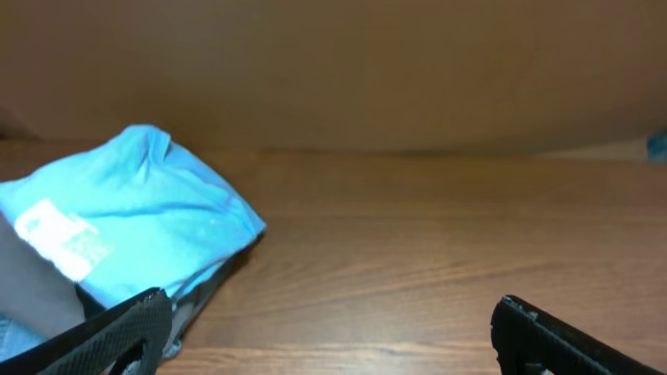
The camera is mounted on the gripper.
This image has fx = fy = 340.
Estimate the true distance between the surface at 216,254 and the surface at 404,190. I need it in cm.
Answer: 36.2
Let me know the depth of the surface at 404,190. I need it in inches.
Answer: 24.7
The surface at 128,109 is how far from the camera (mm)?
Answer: 562
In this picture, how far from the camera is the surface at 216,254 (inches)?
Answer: 15.7
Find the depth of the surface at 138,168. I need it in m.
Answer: 0.407
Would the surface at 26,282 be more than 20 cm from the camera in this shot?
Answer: yep
